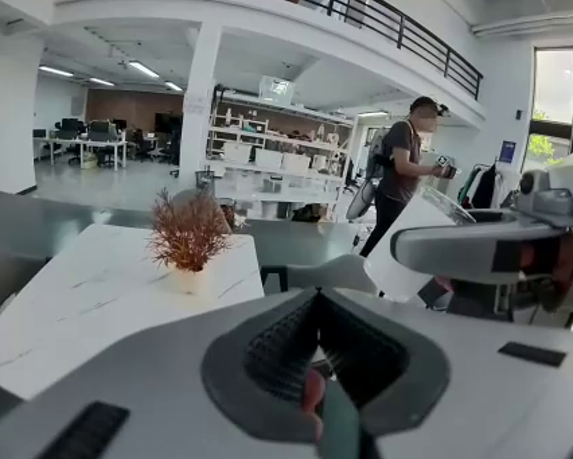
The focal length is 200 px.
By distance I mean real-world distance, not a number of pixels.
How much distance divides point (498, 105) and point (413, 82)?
2.207 meters

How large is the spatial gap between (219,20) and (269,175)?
2059mm

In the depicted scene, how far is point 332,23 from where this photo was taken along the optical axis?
1580 mm

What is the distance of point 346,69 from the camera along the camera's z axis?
225.4cm

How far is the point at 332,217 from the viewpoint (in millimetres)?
3138

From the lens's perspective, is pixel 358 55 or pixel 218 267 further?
pixel 358 55

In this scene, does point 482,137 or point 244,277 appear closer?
point 244,277

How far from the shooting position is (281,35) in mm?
1658

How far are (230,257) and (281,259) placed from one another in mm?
1491

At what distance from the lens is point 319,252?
2411mm

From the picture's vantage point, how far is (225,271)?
2.150 ft

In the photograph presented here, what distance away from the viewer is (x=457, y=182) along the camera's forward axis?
330.8 centimetres

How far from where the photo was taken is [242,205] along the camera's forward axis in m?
3.029

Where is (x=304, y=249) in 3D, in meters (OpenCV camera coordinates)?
(0.212, 0.243, 2.439)

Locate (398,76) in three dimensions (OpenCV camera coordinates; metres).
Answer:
(1.568, -2.141, 2.069)

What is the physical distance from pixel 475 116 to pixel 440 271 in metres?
4.831

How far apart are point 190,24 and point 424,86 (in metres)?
3.400

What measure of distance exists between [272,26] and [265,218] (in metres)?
2.598

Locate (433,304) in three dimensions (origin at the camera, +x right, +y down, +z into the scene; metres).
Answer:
(0.797, 0.460, 0.963)

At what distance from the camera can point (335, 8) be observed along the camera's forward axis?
68.00 inches

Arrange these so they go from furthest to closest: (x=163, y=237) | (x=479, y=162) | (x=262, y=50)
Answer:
(x=479, y=162), (x=262, y=50), (x=163, y=237)

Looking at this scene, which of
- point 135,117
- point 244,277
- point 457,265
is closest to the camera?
point 457,265
